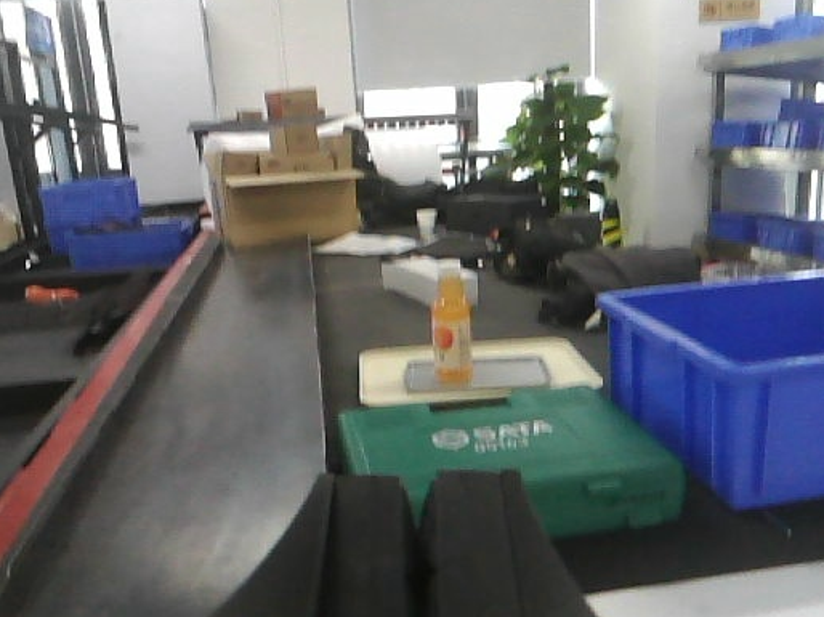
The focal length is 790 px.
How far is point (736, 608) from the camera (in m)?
0.76
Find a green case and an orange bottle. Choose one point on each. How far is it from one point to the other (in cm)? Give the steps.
Green case: at (597, 473), depth ≈ 80.5 cm
Orange bottle: at (451, 310), depth ≈ 123.7 cm
Gap across the image ≈ 21.8 cm
Depth gap = 123.7 - 80.5 = 43.2 cm
Straight-line distance = sqrt(gap across the image^2 + depth gap^2) = sqrt(21.8^2 + 43.2^2) = 48.4 cm
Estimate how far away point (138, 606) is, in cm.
70.9
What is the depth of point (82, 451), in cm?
99.7
